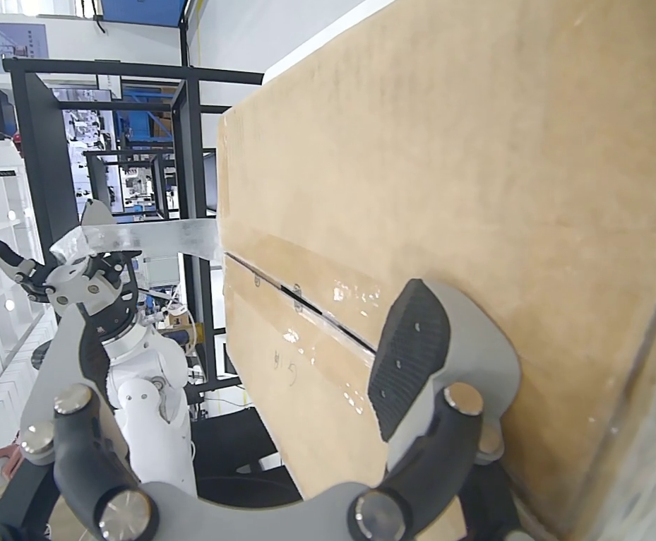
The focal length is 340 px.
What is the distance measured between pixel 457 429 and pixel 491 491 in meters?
0.02

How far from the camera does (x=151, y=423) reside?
14.98 inches

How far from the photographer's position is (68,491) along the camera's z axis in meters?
0.06

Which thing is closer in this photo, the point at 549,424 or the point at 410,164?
the point at 549,424

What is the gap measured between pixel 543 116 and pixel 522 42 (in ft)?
0.06

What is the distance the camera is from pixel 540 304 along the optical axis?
8.2 centimetres

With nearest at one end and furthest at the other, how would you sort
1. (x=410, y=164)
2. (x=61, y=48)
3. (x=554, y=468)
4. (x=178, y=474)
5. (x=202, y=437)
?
(x=554, y=468)
(x=410, y=164)
(x=178, y=474)
(x=202, y=437)
(x=61, y=48)

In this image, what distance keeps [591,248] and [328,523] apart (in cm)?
7.2

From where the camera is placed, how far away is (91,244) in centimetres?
30.4

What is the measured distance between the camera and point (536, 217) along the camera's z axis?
0.266ft

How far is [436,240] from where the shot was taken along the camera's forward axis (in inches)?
4.17

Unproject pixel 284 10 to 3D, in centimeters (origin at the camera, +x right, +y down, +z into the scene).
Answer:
(-20.8, -127.1, 162.8)

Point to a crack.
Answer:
(297,291)

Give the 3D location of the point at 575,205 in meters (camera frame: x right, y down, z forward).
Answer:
(0.050, -0.013, 0.075)

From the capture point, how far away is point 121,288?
356 mm

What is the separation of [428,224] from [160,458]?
42.7 centimetres

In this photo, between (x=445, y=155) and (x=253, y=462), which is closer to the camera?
(x=445, y=155)

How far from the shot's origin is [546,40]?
79mm
